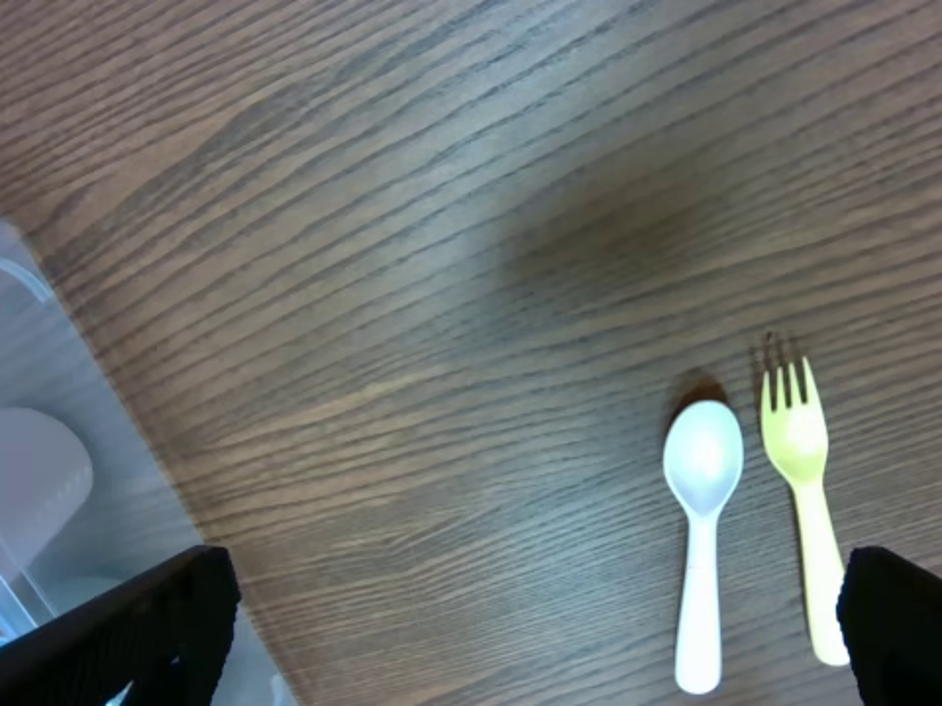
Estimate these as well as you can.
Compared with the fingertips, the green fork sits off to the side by 4.2 inches to the right.
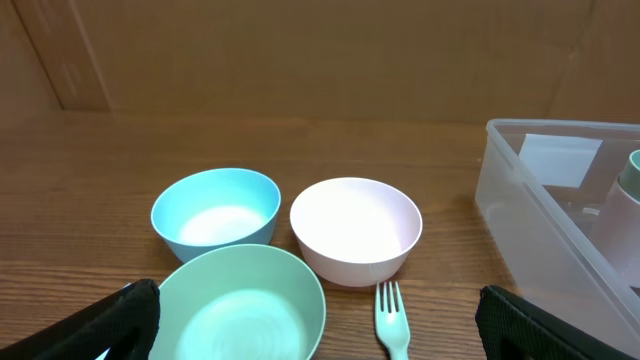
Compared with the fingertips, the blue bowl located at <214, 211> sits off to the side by 4.6 inches to the left.
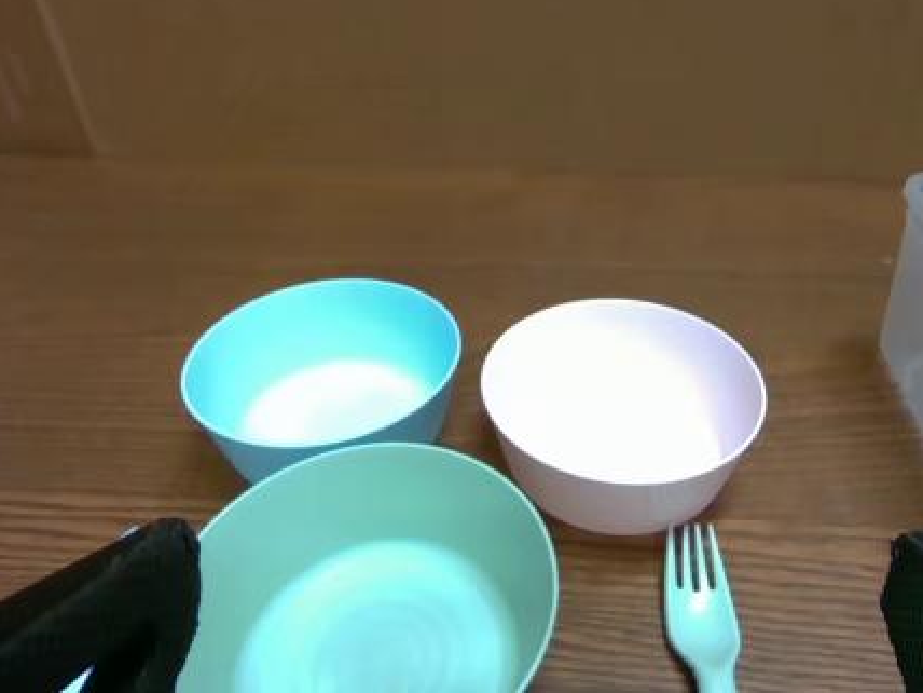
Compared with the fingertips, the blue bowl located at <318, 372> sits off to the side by 4.6 inches to the left.
